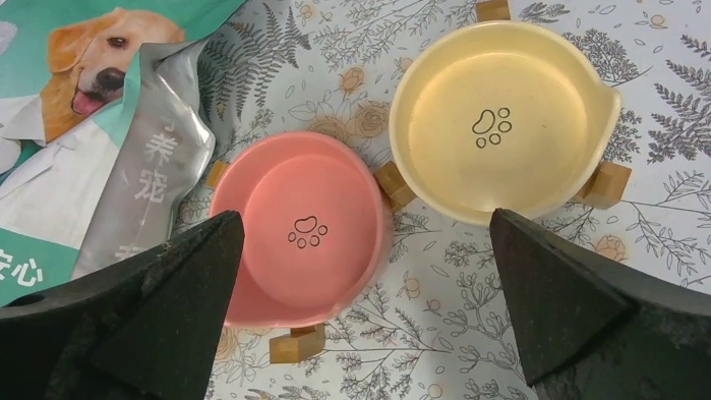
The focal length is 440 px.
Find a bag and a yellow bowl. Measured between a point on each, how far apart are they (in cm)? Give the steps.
Bag: pixel (48, 79), depth: about 31.5 cm
Yellow bowl: pixel (506, 106), depth: about 28.8 cm
Gap across the image: about 32.3 cm
Depth gap = 31.5 - 28.8 = 2.7 cm
Distance = sqrt(gap across the image^2 + depth gap^2) = sqrt(32.3^2 + 2.7^2) = 32.4 cm
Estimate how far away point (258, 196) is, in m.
0.329
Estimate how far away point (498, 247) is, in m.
0.145
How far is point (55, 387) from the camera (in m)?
0.063
